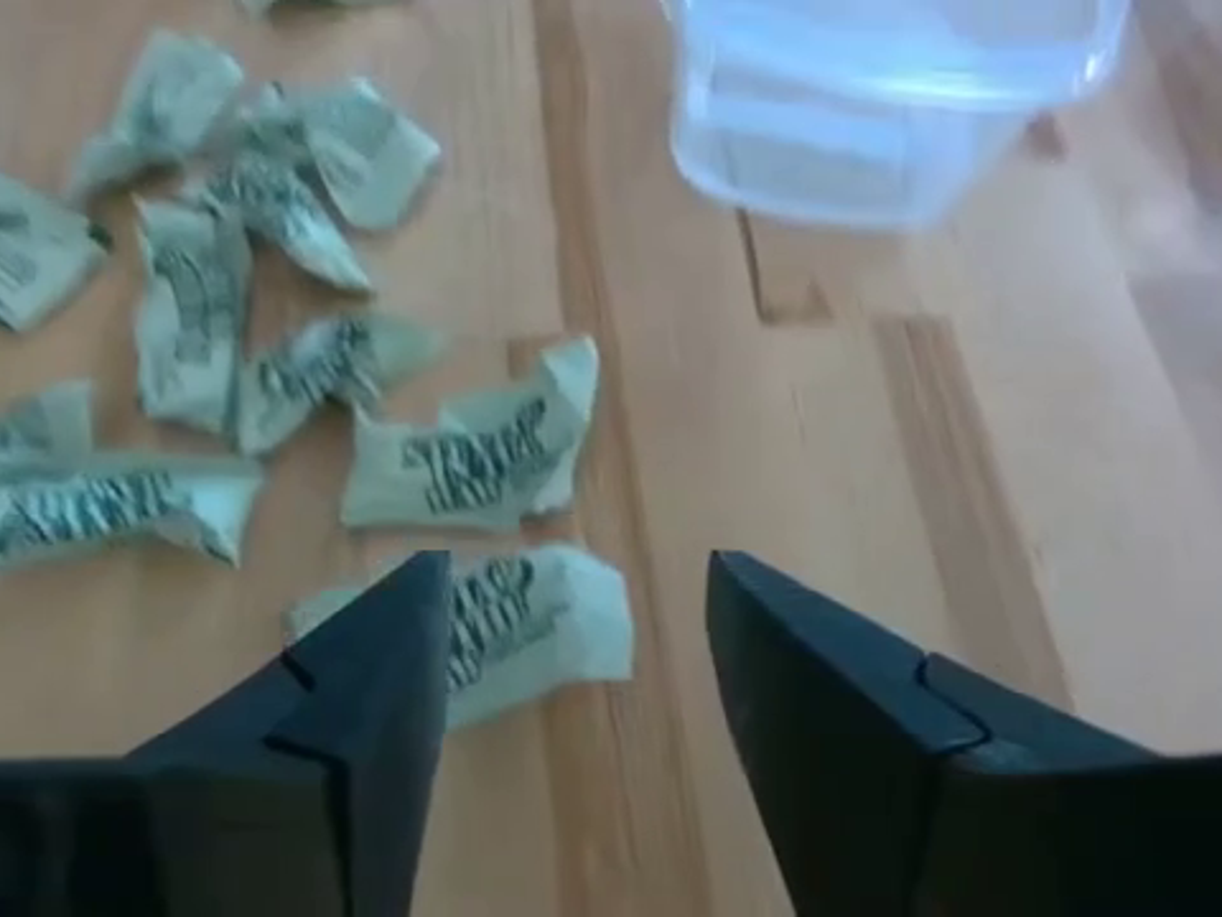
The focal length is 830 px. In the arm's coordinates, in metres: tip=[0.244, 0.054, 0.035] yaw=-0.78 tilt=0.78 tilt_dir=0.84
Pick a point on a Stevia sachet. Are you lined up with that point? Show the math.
Stevia sachet: at (472, 620)
Where the gripper would land, going straight down: (593, 647)
Offset right in the image ≈ -0.021 m
Offset up in the image ≈ 0.006 m
Image right, in the arm's axes = (cos(yaw), sin(yaw)) = (cos(-0.78), sin(-0.78)) = (0.711, -0.703)
Image up, in the arm's axes = (-sin(yaw), cos(yaw)) = (0.703, 0.711)
Move = offset right × image right + offset up × image up = -0.021 × (0.711, -0.703) + 0.006 × (0.703, 0.711) = (-0.011, 0.019) m
New position = tip + move = (0.244, 0.054) + (-0.011, 0.019) = (0.233, 0.073) m
Distance to move = √((-0.011)² + 0.019²) = 0.022 m
Lined up (within 0.02 m)? 0.022 ≥ 0.02, so no
